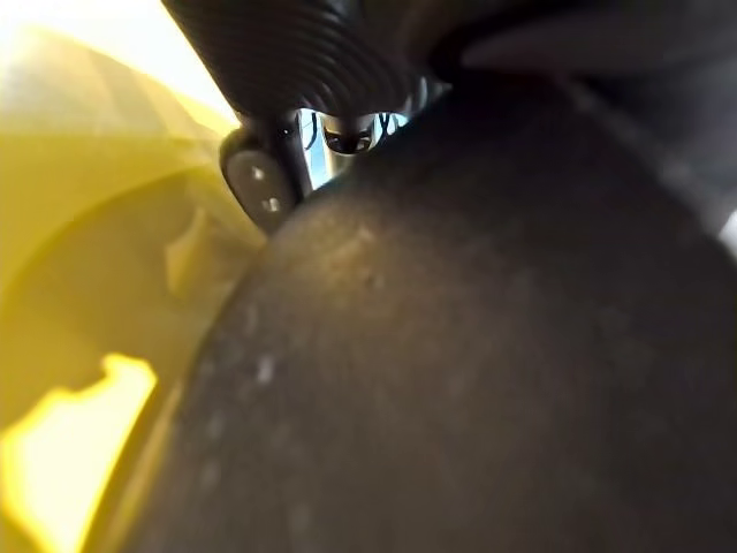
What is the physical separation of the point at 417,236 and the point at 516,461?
0.101 feet

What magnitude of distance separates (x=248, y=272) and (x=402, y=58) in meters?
0.044

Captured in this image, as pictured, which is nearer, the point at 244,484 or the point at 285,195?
the point at 244,484

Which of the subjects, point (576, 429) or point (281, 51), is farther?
point (281, 51)

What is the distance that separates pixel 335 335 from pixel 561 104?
49 mm

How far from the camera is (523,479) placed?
0.036 m

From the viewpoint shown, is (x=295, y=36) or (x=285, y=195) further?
(x=285, y=195)

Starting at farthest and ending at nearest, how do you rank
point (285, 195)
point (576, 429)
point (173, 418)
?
point (285, 195) → point (173, 418) → point (576, 429)

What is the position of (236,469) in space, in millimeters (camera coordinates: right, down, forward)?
(-17, 22, 45)

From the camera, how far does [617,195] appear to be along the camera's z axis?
4.6 centimetres

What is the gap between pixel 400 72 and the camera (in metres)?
0.064

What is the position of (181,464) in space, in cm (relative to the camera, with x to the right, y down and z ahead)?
(-2.6, 2.3, 4.9)

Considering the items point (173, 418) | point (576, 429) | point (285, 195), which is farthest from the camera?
point (285, 195)

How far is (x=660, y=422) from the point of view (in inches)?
1.35

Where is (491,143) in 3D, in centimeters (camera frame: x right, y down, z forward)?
(1.8, -2.4, 5.6)

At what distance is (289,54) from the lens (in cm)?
6.6

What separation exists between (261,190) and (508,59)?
0.262 ft

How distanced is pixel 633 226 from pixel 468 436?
0.105 feet

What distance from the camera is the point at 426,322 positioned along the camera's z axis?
46 mm

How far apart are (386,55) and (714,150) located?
5.1 cm

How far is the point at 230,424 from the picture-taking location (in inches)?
1.93

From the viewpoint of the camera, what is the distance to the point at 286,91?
7.5cm

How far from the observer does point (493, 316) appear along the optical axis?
44mm
